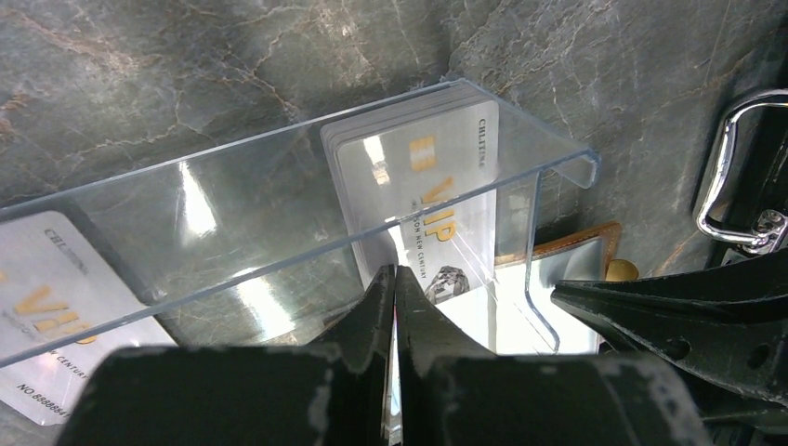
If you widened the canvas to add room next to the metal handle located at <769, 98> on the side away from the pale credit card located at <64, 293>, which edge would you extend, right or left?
Right.
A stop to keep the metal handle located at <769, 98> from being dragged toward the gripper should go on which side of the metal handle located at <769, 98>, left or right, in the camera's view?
Left.
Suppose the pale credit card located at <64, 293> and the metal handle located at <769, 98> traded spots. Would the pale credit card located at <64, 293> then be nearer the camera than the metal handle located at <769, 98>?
No.
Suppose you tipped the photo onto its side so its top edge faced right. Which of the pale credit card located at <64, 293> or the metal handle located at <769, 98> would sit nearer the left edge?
The pale credit card.
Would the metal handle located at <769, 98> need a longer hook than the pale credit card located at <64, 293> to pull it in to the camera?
Yes.
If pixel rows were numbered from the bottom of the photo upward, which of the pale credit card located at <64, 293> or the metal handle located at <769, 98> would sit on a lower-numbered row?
The pale credit card.
